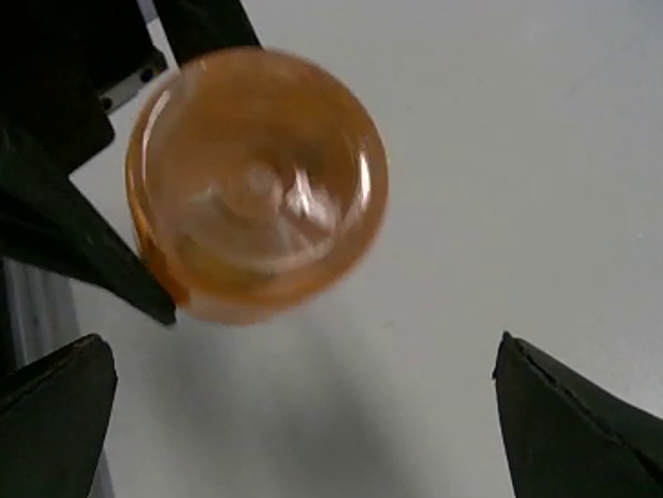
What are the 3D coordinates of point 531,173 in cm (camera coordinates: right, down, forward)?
(12.5, -4.7, 44.6)

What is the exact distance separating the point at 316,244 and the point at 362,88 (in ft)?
1.27

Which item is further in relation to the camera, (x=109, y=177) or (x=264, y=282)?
(x=109, y=177)

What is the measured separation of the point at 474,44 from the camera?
52.5cm

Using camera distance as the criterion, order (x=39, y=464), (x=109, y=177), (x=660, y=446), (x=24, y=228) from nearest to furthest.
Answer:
(x=660, y=446) → (x=39, y=464) → (x=24, y=228) → (x=109, y=177)

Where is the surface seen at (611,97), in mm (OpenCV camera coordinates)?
(177, -96, 452)

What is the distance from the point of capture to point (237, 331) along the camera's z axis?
47.1cm

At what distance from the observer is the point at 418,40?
552 mm

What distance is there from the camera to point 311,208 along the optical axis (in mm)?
186

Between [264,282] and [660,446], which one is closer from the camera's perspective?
[660,446]

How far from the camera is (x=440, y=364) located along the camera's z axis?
0.40 metres

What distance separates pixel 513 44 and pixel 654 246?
0.19 metres

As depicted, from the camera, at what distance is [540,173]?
444mm

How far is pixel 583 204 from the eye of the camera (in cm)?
42.0

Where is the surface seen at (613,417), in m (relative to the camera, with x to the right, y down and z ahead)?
(0.039, 0.023, 0.098)

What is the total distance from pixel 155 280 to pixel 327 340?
9.61 inches

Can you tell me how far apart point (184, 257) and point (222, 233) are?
11 mm

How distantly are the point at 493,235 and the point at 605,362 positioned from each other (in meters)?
0.10

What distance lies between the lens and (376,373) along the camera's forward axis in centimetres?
41.5

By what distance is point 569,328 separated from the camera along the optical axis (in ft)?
1.26

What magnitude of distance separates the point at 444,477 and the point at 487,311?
0.320ft

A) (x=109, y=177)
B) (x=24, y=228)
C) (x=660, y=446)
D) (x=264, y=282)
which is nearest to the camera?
(x=660, y=446)

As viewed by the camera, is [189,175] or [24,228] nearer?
[189,175]
